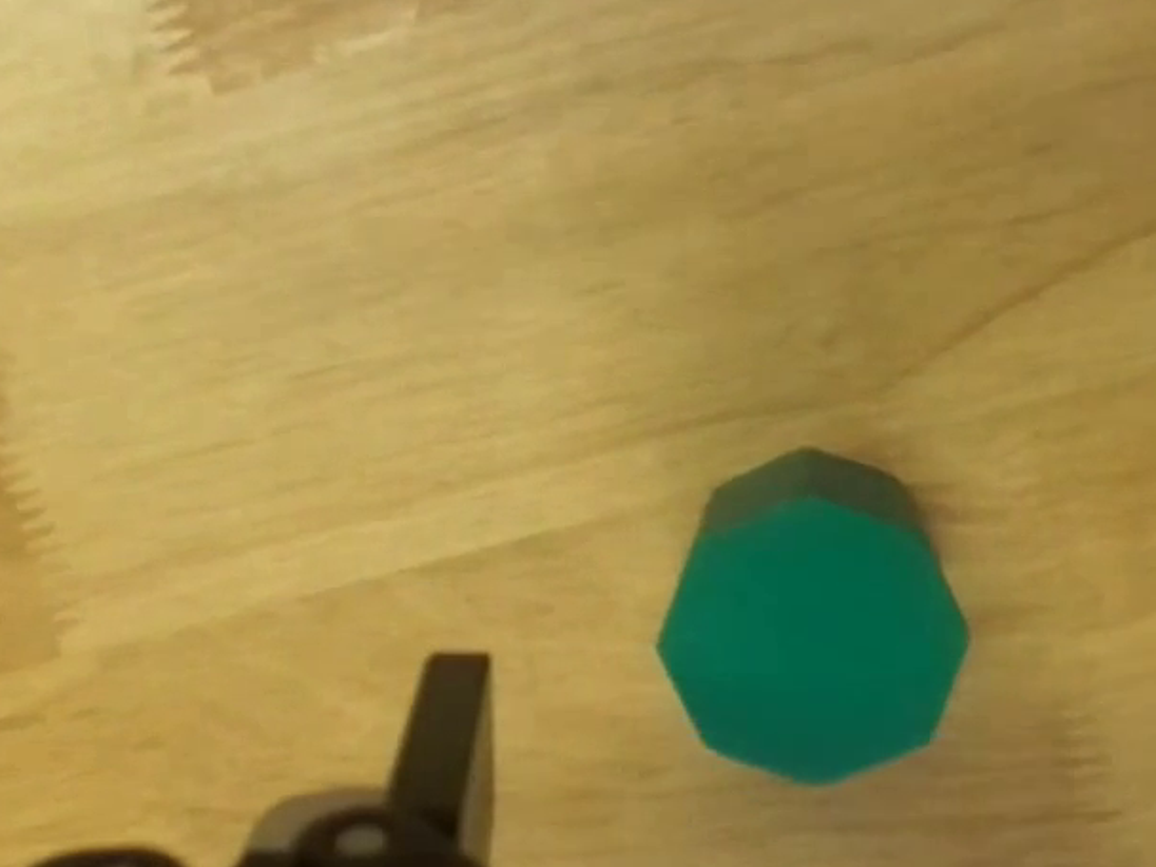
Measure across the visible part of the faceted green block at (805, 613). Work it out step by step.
Real span ≈ 3.7 cm
Opposite edges: (685, 570), (956, 669)
Span in pixels = √((956 - 685)² + (669 - 570)²) = 289 px
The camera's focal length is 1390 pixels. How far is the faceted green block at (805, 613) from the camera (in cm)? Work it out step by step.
Depth = focal length · real span / span in pixels = 1390 · 3.7 / 289 = 17.8 cm
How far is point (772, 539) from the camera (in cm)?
17.6
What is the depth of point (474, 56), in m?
0.206
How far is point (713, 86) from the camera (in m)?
0.202
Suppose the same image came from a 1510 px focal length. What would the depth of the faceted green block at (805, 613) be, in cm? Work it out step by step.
Depth = focal length · real span / span in pixels = 1510 · 3.7 / 289 = 19.3 cm
